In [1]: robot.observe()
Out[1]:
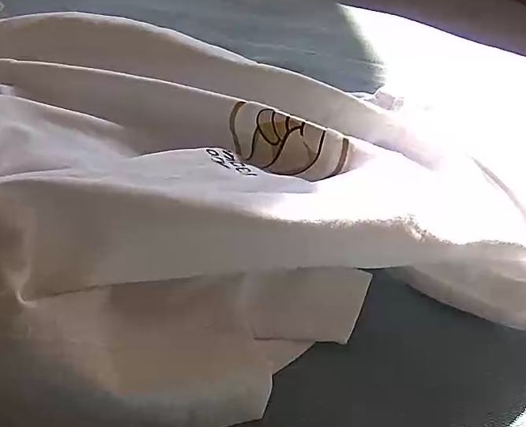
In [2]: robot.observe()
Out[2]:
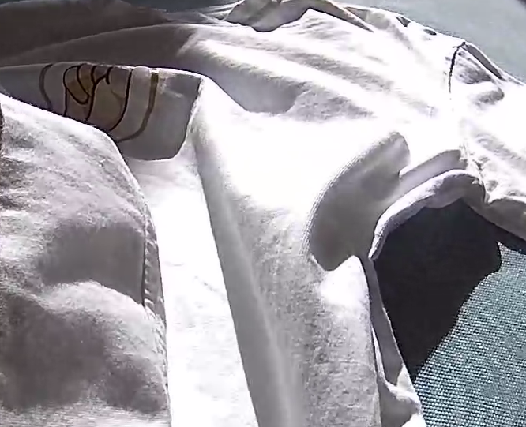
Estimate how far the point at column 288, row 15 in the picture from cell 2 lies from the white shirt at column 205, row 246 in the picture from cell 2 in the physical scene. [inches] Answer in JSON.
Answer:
{"value_in": 9.6}
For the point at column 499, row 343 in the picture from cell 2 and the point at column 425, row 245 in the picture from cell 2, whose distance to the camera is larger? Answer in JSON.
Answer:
{"value": "point at column 425, row 245 in the picture from cell 2"}
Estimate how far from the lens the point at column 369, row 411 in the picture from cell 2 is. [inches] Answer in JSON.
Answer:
{"value_in": 6.0}
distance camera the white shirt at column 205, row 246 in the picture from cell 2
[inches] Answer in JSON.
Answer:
{"value_in": 8.6}
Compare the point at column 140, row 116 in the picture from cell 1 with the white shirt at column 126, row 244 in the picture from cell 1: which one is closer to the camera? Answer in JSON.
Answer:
{"value": "white shirt at column 126, row 244 in the picture from cell 1"}
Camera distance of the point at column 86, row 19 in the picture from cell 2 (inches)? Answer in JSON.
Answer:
{"value_in": 15.9}
